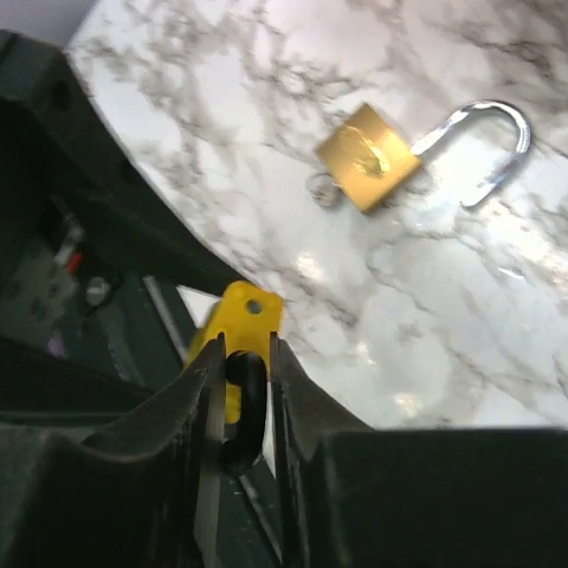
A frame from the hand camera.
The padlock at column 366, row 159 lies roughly 21.3 centimeters from the fingertips.
